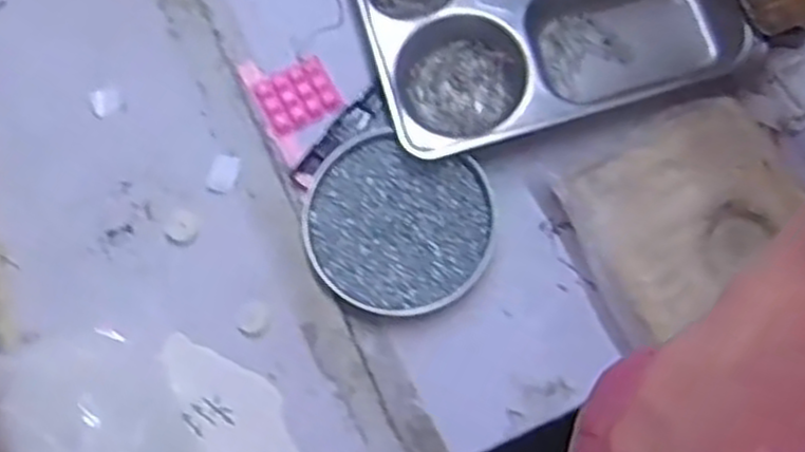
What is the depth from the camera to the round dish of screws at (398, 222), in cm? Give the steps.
Opposite edges: (301, 222), (494, 222)
Actual size across the line of sight ≈ 14.1 cm
Apparent size = 494 - 301 = 193 px
Focal length ≈ 800 px
Distance from the camera = focal length * actual size / apparent size = 800 * 14.1 / 193 = 58.4 cm
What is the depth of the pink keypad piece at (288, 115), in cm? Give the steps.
Opposite edges: (237, 65), (295, 165)
Actual size across the line of sight ≈ 9.0 cm
Apparent size = sqrt((295 - 237)^2 + (165 - 65)^2) = 116 px
Distance from the camera = focal length * actual size / apparent size = 800 * 9.0 / 116 = 62.1 cm
